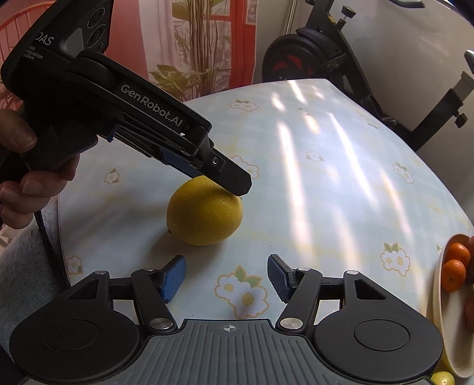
- greater camera distance (the exercise bike at (x=296, y=50), the large yellow citrus fruit at (x=204, y=211)): the exercise bike
- the large yellow citrus fruit at (x=204, y=211) est. width: 4.8 cm
- d(the exercise bike at (x=296, y=50), the large yellow citrus fruit at (x=204, y=211)): 95.8 cm
